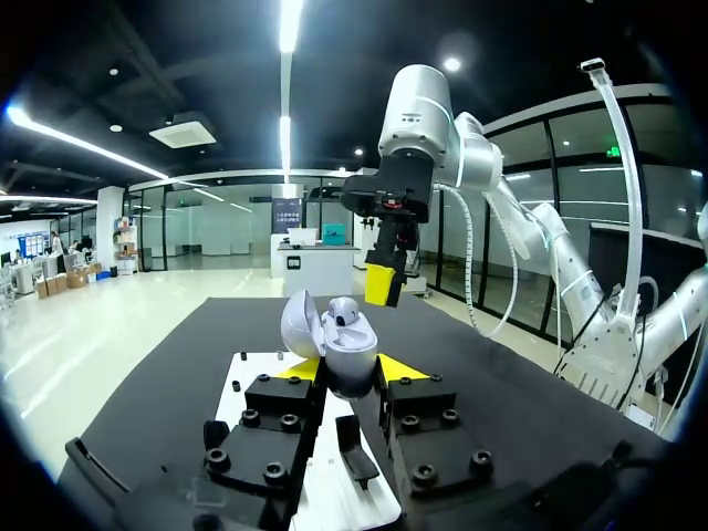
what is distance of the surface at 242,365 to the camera ~0.30 metres
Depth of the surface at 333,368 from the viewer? ~0.10 metres
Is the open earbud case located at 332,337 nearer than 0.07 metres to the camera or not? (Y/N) N
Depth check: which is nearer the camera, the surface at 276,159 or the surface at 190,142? the surface at 190,142
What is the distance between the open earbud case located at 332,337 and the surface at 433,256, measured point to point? ~3.69 metres
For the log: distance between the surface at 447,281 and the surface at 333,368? ~3.43 metres
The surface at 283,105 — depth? ~2.16 metres
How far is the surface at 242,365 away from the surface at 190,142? ~3.91 metres
